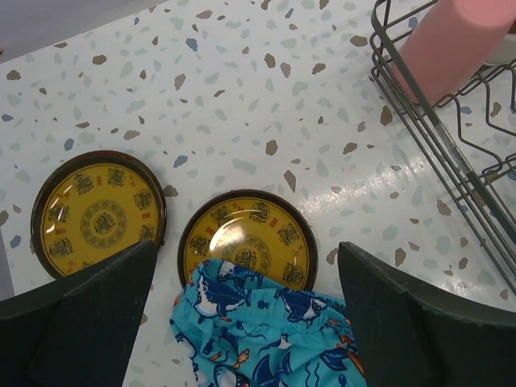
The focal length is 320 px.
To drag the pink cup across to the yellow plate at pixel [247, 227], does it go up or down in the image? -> Down
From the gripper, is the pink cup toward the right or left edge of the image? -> Right
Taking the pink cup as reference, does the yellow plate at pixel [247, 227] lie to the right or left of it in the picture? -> Left
